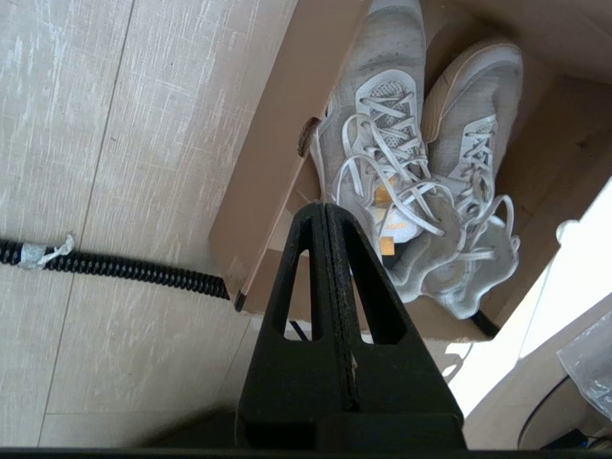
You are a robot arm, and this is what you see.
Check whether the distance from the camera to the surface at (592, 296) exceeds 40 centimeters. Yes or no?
Yes.
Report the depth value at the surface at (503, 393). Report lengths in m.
0.780 meters.
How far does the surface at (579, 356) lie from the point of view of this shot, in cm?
82.1 centimeters.
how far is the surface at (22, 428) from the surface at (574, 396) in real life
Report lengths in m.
0.984 meters.
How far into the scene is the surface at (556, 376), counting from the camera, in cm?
82.3 centimeters.
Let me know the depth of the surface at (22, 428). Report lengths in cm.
42.1 centimeters.
